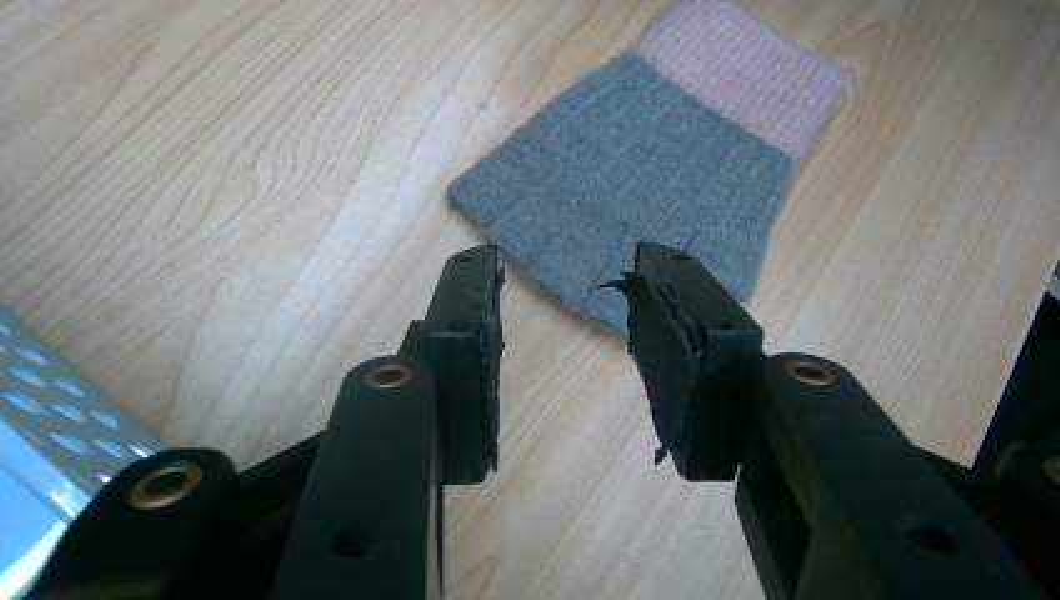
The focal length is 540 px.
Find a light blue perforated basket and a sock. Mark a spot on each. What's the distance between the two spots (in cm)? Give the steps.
Light blue perforated basket: pixel (71, 441), depth: about 12.6 cm
Sock: pixel (653, 158), depth: about 22.0 cm
Gap in the image plane: about 18.3 cm
Depth gap = 22.0 - 12.6 = 9.4 cm
Distance = sqrt(gap in the image plane^2 + depth gap^2) = sqrt(18.3^2 + 9.4^2) = 20.6 cm
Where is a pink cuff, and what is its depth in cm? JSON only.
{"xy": [753, 76], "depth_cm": 24.3}
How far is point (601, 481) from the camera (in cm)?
18.3
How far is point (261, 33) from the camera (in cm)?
22.5
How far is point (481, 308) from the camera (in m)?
0.09
